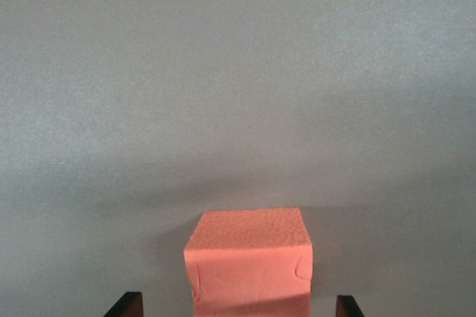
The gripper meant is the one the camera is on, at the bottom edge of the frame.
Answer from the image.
Aiming the tool tip at the orange block @ (247, 257) without moving forward requires 0.004 m right and 0.033 m up.
The orange block @ (247, 257) has a depth from the camera of 0.148 m.
